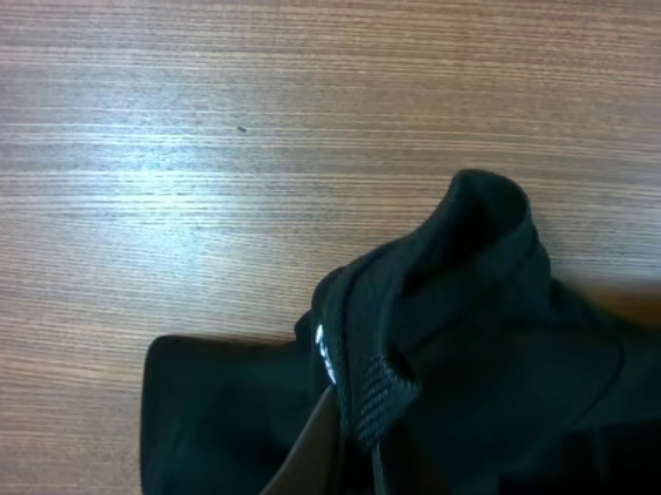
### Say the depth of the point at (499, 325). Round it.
Seen from the camera, the point at (499, 325) lies at a depth of 25 centimetres.

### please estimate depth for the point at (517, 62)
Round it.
The distance between the lens and the point at (517, 62) is 25 centimetres.

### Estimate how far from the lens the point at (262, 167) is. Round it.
The range from the camera to the point at (262, 167) is 26 centimetres.

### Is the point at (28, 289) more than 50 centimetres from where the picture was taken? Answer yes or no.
No

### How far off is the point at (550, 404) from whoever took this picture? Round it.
From where the picture was taken, the point at (550, 404) is about 25 centimetres away.

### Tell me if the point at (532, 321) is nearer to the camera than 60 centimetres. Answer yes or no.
Yes

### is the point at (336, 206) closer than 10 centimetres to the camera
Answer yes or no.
No

